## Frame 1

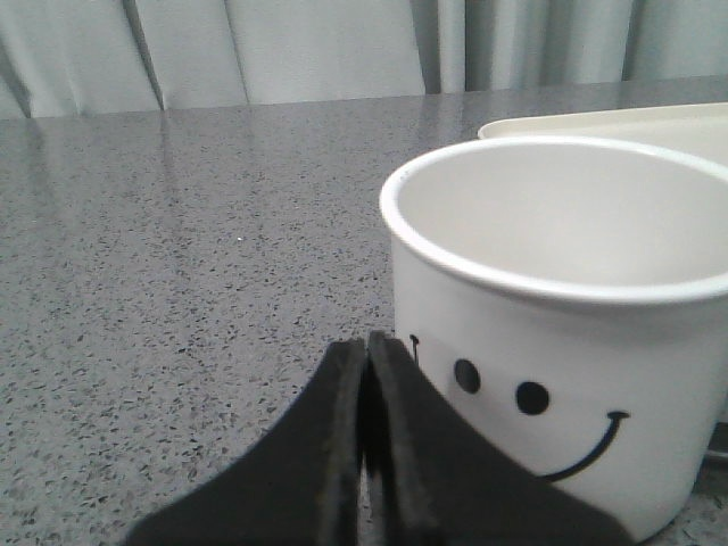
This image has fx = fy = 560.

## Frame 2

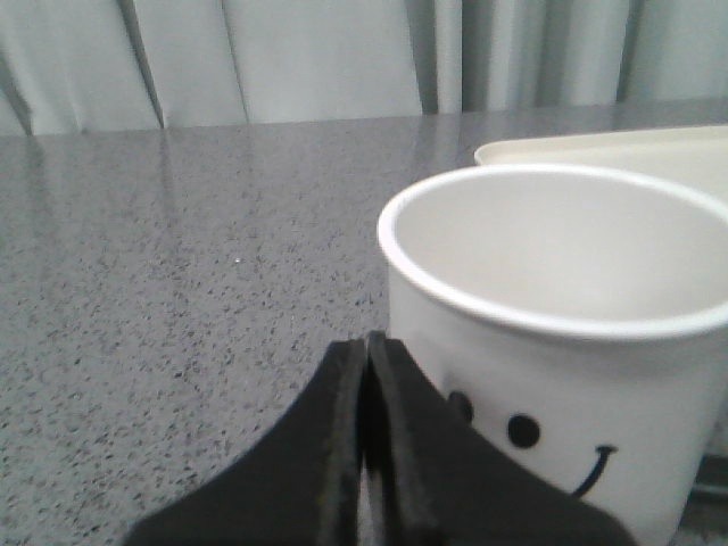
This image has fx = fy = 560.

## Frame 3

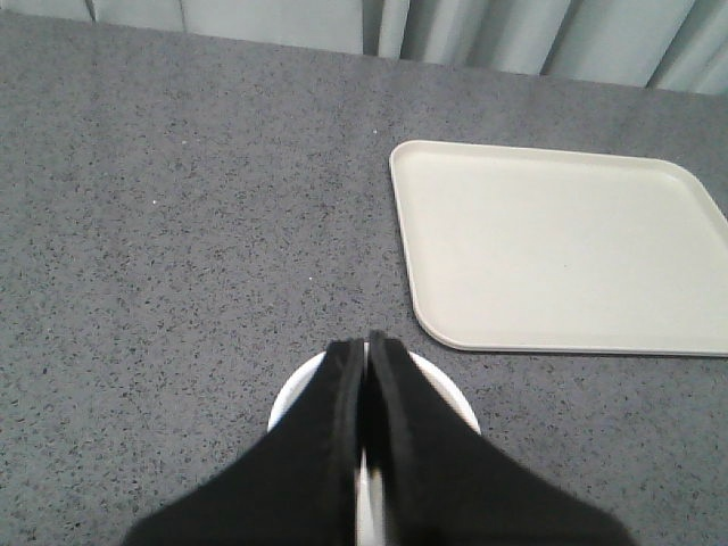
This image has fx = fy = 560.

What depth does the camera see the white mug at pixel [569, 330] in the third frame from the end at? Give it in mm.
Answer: 106 mm
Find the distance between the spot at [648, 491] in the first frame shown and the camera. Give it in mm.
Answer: 132 mm
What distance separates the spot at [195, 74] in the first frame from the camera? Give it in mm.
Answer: 566 mm
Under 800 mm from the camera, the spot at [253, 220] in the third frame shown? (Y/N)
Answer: Y
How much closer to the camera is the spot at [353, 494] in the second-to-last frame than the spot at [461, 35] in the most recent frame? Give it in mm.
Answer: 549 mm
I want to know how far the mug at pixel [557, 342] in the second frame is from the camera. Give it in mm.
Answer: 107 mm
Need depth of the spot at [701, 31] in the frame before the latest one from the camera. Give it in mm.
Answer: 596 mm
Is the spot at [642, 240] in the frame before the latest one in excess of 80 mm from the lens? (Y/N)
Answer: Y
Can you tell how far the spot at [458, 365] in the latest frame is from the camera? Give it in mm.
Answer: 372 mm
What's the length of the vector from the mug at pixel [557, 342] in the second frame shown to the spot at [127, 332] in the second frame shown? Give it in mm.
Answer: 213 mm
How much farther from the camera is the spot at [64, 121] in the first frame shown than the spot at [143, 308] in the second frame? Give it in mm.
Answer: 287 mm
